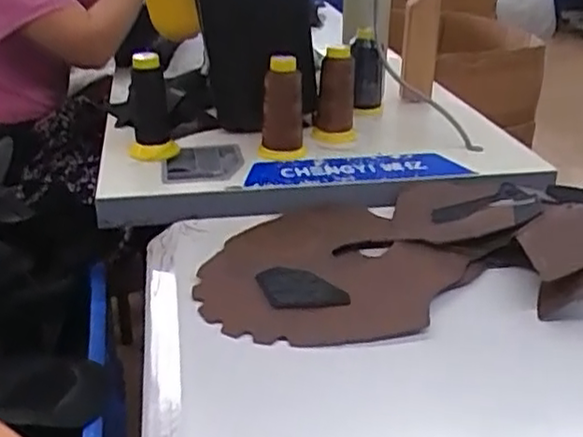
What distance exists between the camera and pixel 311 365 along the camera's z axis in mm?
532

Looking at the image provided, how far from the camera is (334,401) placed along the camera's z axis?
536 millimetres

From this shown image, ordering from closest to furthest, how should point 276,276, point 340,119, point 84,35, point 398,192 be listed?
point 276,276 → point 398,192 → point 340,119 → point 84,35

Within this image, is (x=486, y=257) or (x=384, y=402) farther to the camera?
(x=486, y=257)

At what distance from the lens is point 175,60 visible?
1.04 metres

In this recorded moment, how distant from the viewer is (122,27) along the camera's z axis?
1026 mm

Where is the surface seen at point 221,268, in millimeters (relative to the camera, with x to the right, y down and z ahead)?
(-61, 44, 604)

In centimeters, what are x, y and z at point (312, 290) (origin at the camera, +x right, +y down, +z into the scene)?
(1.8, 6.1, 58.0)

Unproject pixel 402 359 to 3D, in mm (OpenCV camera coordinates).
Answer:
(86, 110, 533)

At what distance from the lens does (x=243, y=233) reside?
2.172ft

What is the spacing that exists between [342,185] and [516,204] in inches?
7.38

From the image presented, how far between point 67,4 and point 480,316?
798 millimetres

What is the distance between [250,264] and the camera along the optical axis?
61.6 cm

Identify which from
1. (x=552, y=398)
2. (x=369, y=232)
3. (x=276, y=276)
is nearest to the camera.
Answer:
(x=552, y=398)

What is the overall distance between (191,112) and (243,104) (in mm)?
91

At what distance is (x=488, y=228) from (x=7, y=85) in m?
0.81

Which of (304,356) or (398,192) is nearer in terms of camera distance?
(304,356)

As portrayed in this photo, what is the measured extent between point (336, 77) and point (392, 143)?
4.16 inches

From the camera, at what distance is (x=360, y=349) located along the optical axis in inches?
20.91

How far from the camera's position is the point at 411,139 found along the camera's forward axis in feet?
2.78

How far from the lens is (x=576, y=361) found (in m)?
0.54

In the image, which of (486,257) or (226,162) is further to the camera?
(226,162)

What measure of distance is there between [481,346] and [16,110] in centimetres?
86.0
